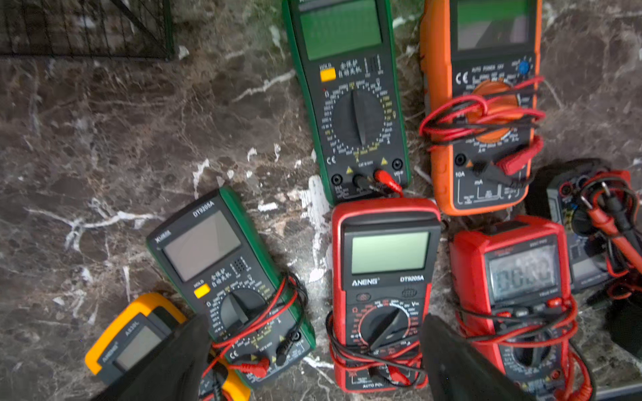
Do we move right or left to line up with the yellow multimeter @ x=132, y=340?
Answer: Left
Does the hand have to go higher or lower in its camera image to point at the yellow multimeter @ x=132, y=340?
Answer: Down
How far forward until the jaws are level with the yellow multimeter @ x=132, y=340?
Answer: 6.4 centimetres
